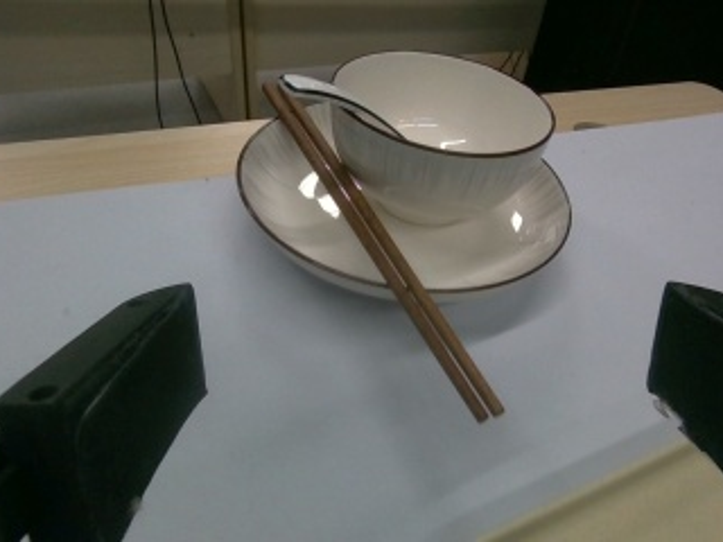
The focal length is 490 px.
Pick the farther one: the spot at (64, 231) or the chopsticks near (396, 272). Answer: The spot at (64, 231) lies farther out.
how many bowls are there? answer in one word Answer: one
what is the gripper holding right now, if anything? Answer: nothing
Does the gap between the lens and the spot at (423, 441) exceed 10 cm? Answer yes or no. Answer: Yes
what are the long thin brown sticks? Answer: a pair of chopsticks
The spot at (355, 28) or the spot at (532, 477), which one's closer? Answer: The spot at (532, 477) sits closer.
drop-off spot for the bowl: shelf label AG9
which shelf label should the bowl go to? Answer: shelf label AG9
